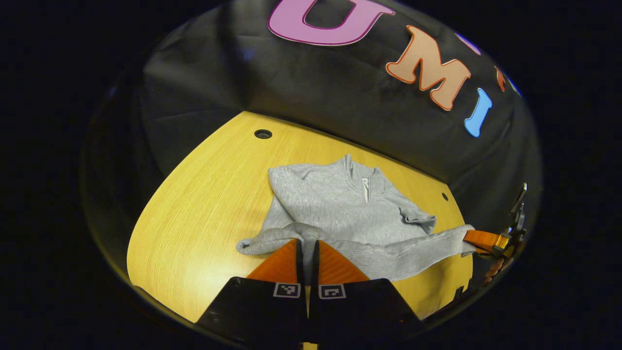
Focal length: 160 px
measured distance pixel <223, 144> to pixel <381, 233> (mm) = 444
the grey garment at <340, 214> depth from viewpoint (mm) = 269
